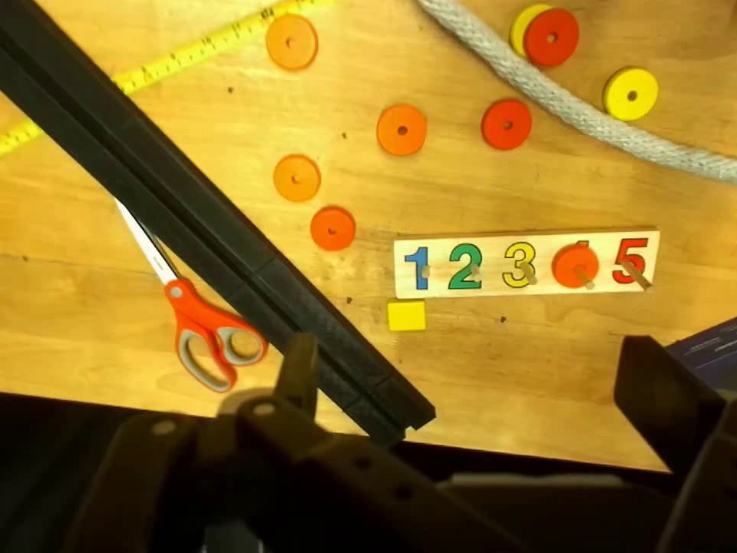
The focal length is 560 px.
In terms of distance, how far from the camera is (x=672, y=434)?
0.134 metres

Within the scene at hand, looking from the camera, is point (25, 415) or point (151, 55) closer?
point (151, 55)

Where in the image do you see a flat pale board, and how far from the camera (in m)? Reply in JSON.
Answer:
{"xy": [490, 253], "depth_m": 0.466}

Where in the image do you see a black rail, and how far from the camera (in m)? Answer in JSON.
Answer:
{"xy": [193, 206], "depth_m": 0.454}

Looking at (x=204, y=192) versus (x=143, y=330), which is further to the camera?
(x=143, y=330)

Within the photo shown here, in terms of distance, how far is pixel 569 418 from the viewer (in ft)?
1.768

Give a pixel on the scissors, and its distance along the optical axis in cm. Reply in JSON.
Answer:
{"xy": [208, 330], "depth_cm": 50.3}

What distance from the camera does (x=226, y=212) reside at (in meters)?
0.456

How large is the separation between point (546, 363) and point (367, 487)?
1.514 feet

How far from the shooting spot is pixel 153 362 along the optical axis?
0.533 m

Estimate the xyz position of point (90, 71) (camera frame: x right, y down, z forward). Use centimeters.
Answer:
(-20.7, -15.3, 41.9)

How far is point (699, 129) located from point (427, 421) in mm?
333

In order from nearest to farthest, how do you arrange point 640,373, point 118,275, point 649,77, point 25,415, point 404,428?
point 640,373 < point 649,77 < point 118,275 < point 404,428 < point 25,415

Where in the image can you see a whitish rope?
(622,137)

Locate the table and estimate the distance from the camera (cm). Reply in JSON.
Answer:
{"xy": [485, 192], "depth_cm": 45.5}

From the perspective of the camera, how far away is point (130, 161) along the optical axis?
445 mm

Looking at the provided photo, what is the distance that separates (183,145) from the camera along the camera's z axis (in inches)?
17.56

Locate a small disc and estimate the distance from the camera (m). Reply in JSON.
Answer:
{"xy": [566, 265], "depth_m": 0.462}

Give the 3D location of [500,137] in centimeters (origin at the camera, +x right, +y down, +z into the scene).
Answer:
(9.9, -10.5, 42.8)

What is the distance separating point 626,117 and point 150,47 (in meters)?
0.357

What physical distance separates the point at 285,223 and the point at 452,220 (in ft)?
0.456

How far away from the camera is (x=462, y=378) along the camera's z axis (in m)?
0.526

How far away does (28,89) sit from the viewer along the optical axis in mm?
424
